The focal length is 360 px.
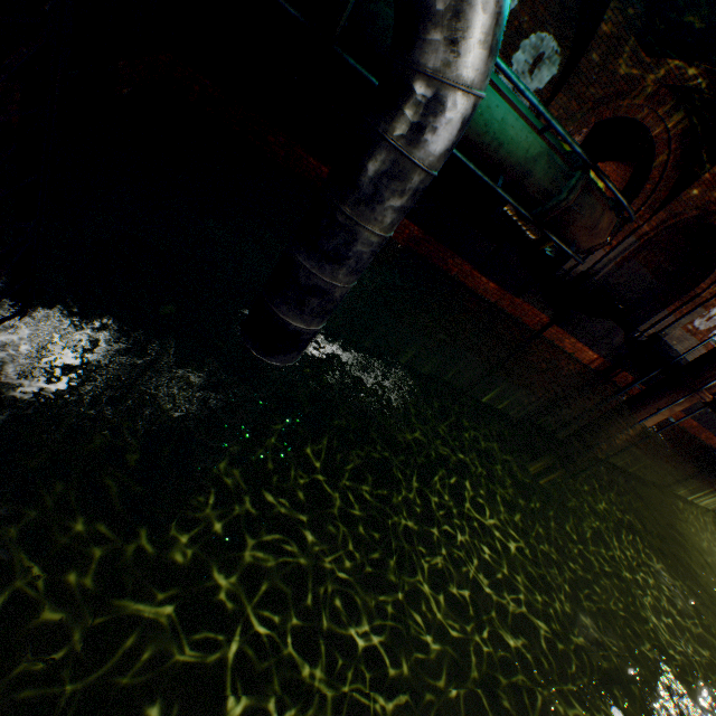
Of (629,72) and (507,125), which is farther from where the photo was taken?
(629,72)

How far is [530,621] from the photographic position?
28.5 ft

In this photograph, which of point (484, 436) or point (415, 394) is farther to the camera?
point (484, 436)

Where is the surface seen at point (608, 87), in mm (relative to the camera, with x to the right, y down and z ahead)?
(5615, -6067, 8039)

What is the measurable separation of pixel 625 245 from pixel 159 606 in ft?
47.6

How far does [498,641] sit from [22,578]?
857 cm

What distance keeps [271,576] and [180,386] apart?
3875 mm

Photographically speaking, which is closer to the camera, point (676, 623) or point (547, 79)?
point (547, 79)

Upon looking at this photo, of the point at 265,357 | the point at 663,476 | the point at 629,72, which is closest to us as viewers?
the point at 265,357

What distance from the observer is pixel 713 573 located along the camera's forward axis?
17.3 m

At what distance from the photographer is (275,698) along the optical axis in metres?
4.82

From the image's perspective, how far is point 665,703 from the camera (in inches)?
362

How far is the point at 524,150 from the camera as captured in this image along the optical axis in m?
5.45

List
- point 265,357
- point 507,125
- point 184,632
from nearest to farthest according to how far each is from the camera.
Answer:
point 265,357 → point 184,632 → point 507,125

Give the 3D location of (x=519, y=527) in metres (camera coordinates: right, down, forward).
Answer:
(4.84, 5.07, 10.71)

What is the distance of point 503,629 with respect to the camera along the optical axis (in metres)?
8.10

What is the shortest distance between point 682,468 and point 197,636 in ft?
73.3

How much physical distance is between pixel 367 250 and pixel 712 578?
970 inches

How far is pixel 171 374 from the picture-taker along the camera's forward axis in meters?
7.12

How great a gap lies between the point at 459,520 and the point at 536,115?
34.4ft

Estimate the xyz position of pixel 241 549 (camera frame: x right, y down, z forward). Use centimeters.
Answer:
(-197, 324, 605)

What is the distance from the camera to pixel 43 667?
3.87 meters

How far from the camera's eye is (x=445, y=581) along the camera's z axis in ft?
26.5
